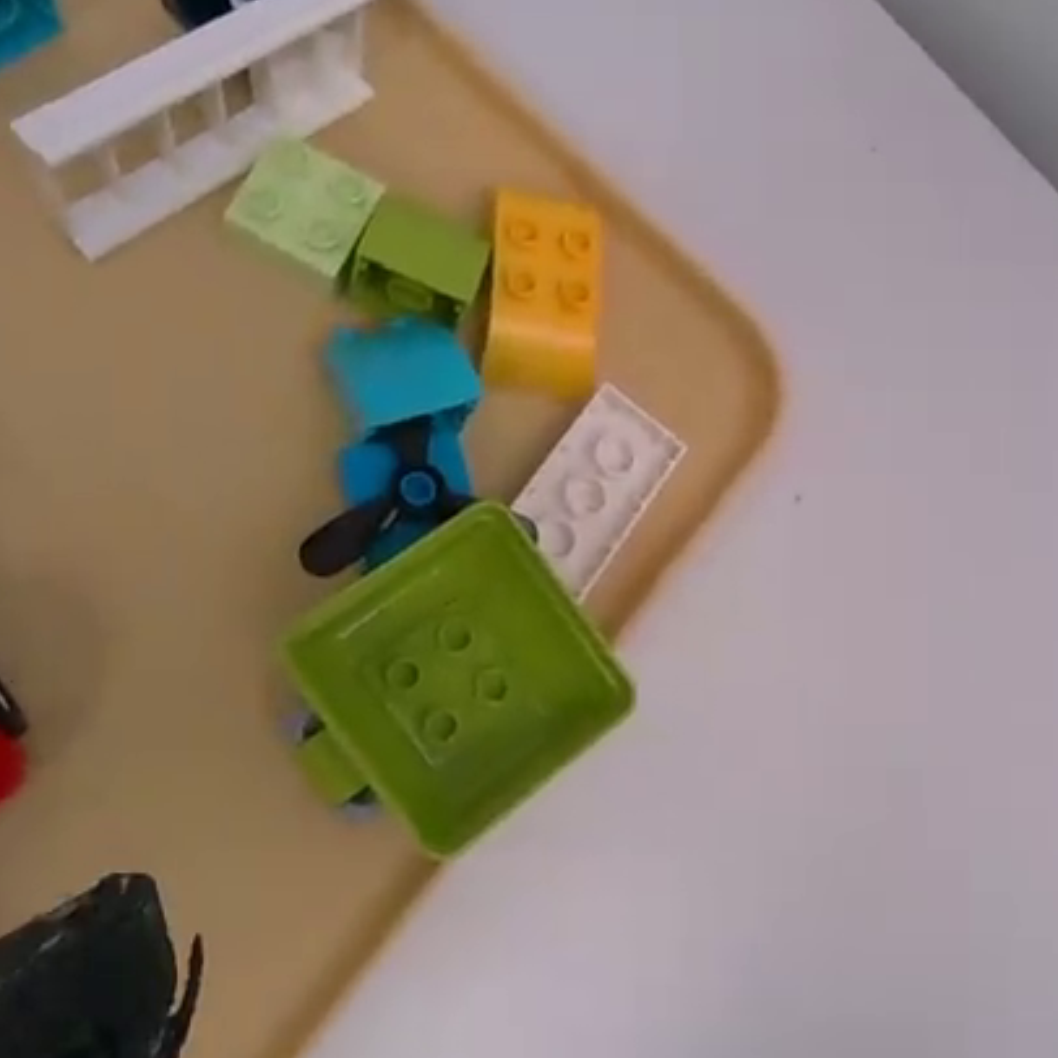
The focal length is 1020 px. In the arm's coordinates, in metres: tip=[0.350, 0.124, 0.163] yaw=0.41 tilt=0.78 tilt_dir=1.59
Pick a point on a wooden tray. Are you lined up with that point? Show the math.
Wooden tray: at (95, 446)
Where the gripper would land if lowered straight down: (411, 871)
Offset right in the picture ≈ -0.087 m
Offset up in the picture ≈ 0.109 m
Picture right, in the arm's axes = (cos(yaw), sin(yaw)) = (cos(0.41), sin(0.41)) = (0.917, 0.399)
Picture up, in the arm's axes = (-sin(yaw), cos(yaw)) = (-0.399, 0.917)
Move = offset right × picture right + offset up × picture up = -0.087 × (0.917, 0.399) + 0.109 × (-0.399, 0.917) = (-0.123, 0.065) m
Goal = tip + move = (0.350, 0.124) + (-0.123, 0.065) = (0.227, 0.189) m
Length of the move = √((-0.123)² + 0.065²) = 0.139 m
Lined up (within 0.02 m)? 0.139 ≥ 0.02, so no
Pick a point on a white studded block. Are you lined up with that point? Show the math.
White studded block: at (598, 480)
Where the gripper would land if lowered straight down: (411, 871)
Offset right in the picture ≈ 0.047 m
Offset up in the picture ≈ 0.110 m
Picture right, in the arm's axes = (cos(yaw), sin(yaw)) = (cos(0.41), sin(0.41)) = (0.917, 0.399)
Picture up, in the arm's axes = (-sin(yaw), cos(yaw)) = (-0.399, 0.917)
Move = offset right × picture right + offset up × picture up = 0.047 × (0.917, 0.399) + 0.110 × (-0.399, 0.917) = (-0.001, 0.120) m
Goal = tip + move = (0.350, 0.124) + (-0.001, 0.120) = (0.349, 0.244) m
Length of the move = √((-0.001)² + 0.120²) = 0.120 m
Lined up (within 0.02 m)? 0.120 ≥ 0.02, so no
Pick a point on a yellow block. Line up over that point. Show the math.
Yellow block: at (545, 277)
Where the gripper would land if lowered straight down: (411, 871)
Offset right in the picture ≈ 0.028 m
Offset up in the picture ≈ 0.167 m
Picture right, in the arm's axes = (cos(yaw), sin(yaw)) = (cos(0.41), sin(0.41)) = (0.917, 0.399)
Picture up, in the arm's axes = (-sin(yaw), cos(yaw)) = (-0.399, 0.917)
Move = offset right × picture right + offset up × picture up = 0.028 × (0.917, 0.399) + 0.167 × (-0.399, 0.917) = (-0.041, 0.164) m
Goal = tip + move = (0.350, 0.124) + (-0.041, 0.164) = (0.309, 0.288) m
Length of the move = √((-0.041)² + 0.164²) = 0.169 m
Lined up already (within 0.02 m)? 0.169 ≥ 0.02, so no
